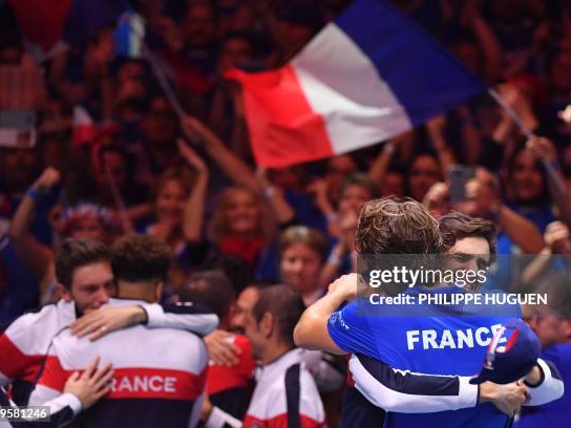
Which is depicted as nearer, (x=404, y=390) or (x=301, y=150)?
(x=404, y=390)

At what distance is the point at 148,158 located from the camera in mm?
19803

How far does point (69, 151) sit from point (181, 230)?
1386 millimetres

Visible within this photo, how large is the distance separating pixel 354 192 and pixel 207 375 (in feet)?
15.2

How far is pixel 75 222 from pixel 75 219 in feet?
0.22

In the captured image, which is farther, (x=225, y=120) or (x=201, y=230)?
(x=225, y=120)

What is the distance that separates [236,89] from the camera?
20206mm

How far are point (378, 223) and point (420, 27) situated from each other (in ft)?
23.4

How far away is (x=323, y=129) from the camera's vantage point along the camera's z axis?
15960mm

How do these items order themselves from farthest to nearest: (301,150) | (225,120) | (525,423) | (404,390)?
1. (225,120)
2. (301,150)
3. (525,423)
4. (404,390)

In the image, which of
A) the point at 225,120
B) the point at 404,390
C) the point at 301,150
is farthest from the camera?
the point at 225,120

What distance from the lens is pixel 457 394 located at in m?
8.54

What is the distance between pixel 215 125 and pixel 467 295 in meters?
11.7

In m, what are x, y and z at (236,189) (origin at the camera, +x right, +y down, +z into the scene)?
(-0.34, -0.17, 17.35)

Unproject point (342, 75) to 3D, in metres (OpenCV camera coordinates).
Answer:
(0.38, -0.92, 16.30)

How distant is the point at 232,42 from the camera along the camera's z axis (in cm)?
2024

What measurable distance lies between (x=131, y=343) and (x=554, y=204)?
5548 millimetres

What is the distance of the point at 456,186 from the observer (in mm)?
15119

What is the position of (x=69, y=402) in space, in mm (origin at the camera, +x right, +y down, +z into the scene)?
(-937, 818, 10724)

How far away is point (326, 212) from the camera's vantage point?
1786 centimetres

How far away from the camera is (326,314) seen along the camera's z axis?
9281 millimetres

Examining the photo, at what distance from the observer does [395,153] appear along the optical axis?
19.4m

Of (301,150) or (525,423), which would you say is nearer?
(525,423)
